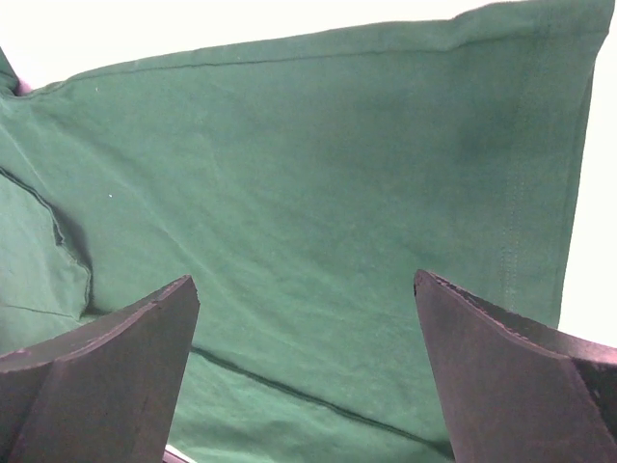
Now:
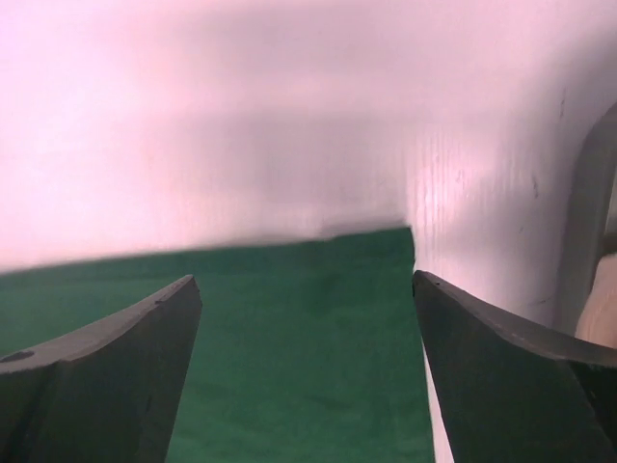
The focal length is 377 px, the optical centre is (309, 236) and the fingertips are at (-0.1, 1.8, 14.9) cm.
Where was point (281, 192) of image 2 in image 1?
out of view
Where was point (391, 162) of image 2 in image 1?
out of view
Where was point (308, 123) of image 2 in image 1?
out of view
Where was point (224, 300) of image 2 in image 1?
[323, 103]
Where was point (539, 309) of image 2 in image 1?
out of view
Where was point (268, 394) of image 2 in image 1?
[354, 232]
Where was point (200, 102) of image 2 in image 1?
out of view
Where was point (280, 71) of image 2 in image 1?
out of view
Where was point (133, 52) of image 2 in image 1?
out of view
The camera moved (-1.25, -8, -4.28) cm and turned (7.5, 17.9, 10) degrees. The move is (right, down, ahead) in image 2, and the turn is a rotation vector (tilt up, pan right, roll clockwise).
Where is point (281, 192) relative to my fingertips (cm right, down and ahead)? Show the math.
Match in image 1: out of view, so can't triangulate
Estimated depth ≈ 22.1 cm
Right of the camera = (x - centre x) * depth / focal length = (281 - 309) * 22.1 / 377 = -1.6 cm
Down from the camera = (y - centre y) * depth / focal length = (192 - 236) * 22.1 / 377 = -2.6 cm
From the fingertips = (right, down, depth) - fingertips = (-1.6, -2.6, 22.1) - (-0.1, 1.8, 14.9) = (-1.5, -4.4, 7.2) cm
If I closed now, would that point be between the fingertips? no
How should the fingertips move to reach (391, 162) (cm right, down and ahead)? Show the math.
Match in image 1: out of view, so can't triangulate
Estimated depth ≈ 20.9 cm
Right of the camera = (x - centre x) * depth / focal length = (391 - 309) * 20.9 / 377 = 4.5 cm
Down from the camera = (y - centre y) * depth / focal length = (162 - 236) * 20.9 / 377 = -4.1 cm
From the fingertips = (right, down, depth) - fingertips = (4.5, -4.1, 20.9) - (-0.1, 1.8, 14.9) = (4.6, -5.9, 6.0) cm
If I closed now, would that point be between the fingertips? no
